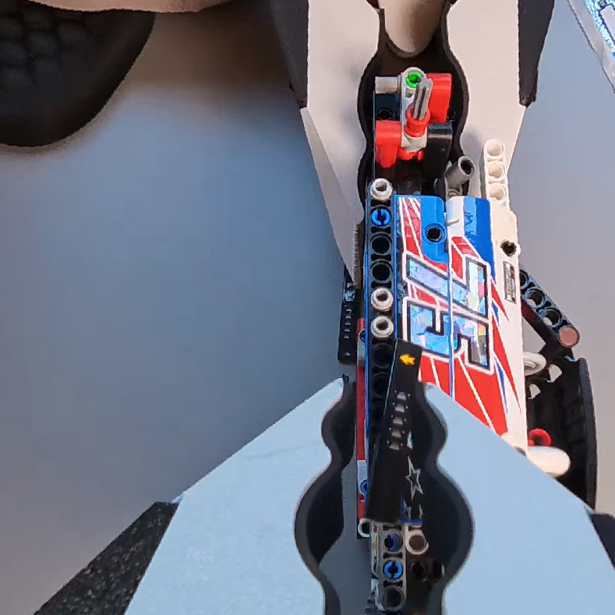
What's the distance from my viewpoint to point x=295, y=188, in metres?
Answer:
Around 0.340 metres.
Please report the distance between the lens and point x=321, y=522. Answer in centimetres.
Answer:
Roughly 9.7 centimetres from the viewpoint.
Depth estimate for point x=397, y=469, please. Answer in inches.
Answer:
That's 5.8 inches.
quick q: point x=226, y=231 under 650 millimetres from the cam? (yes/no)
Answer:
yes
